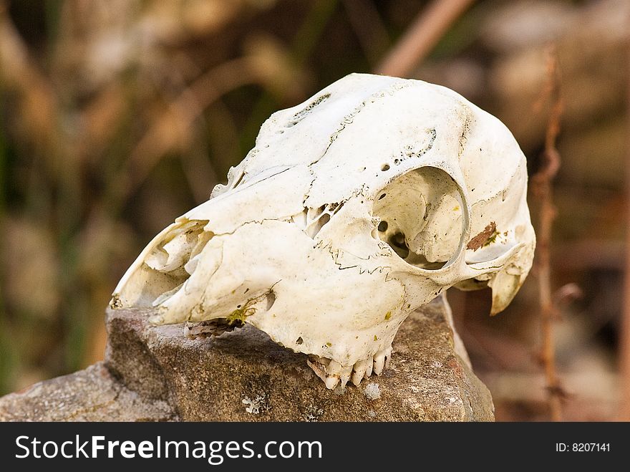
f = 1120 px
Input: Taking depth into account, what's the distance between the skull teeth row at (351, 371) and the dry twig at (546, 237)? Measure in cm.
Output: 16.2 centimeters
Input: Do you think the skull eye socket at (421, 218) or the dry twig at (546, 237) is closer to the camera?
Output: the skull eye socket
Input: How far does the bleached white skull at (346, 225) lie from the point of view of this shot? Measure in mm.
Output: 394 millimeters
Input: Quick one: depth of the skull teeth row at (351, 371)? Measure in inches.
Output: 16.5 inches
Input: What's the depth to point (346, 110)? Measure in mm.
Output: 416 millimeters
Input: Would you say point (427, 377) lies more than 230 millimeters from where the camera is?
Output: yes
